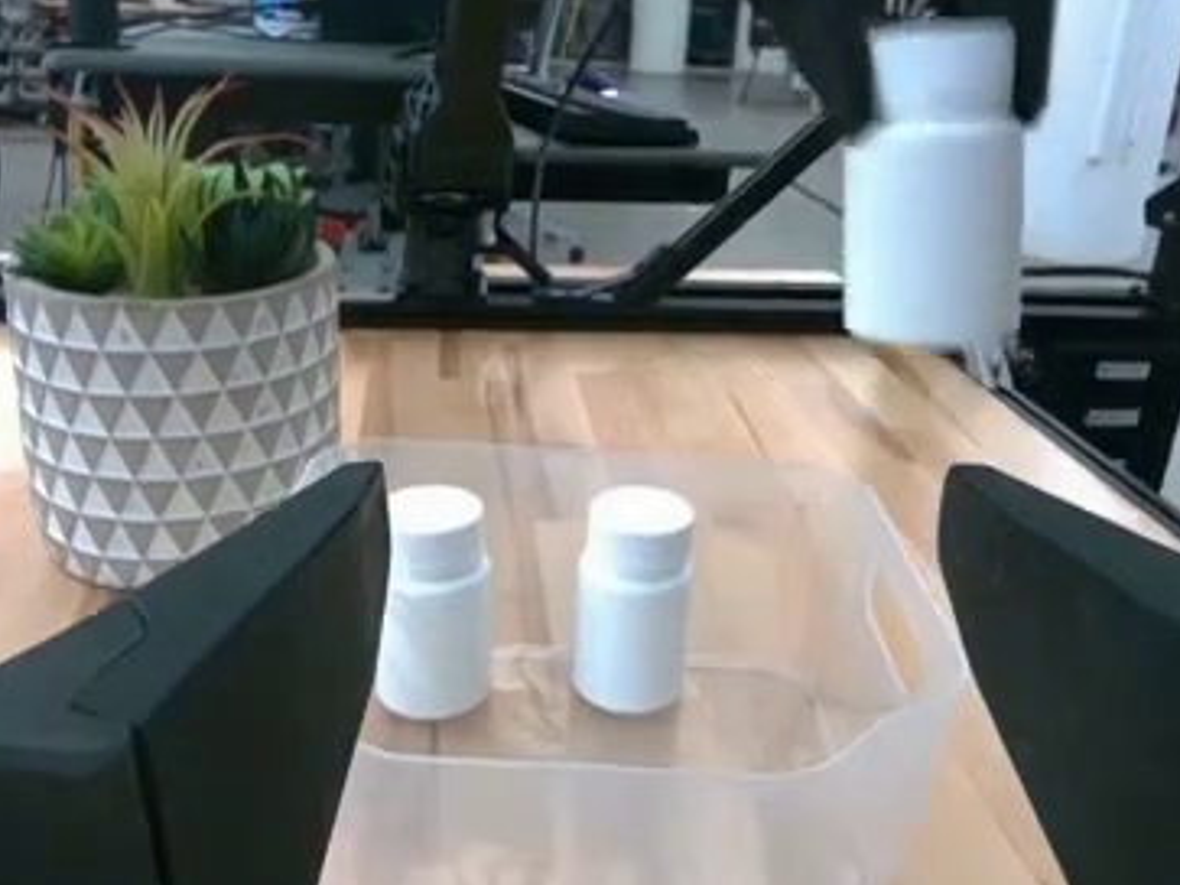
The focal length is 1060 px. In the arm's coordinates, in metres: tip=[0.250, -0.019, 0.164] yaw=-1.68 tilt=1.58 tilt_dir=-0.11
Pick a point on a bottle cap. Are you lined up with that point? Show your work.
Bottle cap: at (642, 515)
Going straight down, the gripper lands: below the picture
Offset right in the picture ≈ 0.023 m
Offset up in the picture ≈ 0.240 m
Picture right, in the arm's axes = (cos(yaw), sin(yaw)) = (cos(-1.68), sin(-1.68)) = (-0.109, -0.994)
Picture up, in the arm's axes = (-sin(yaw), cos(yaw)) = (0.994, -0.109)
Move = offset right × picture right + offset up × picture up = 0.023 × (-0.109, -0.994) + 0.240 × (0.994, -0.109) = (0.236, -0.049) m
Goal = tip + move = (0.250, -0.019) + (0.236, -0.049) = (0.486, -0.068) m
Distance to move = √(0.236² + (-0.049)²) = 0.241 m
Lined up (within 0.02 m)? 0.241 ≥ 0.02, so no
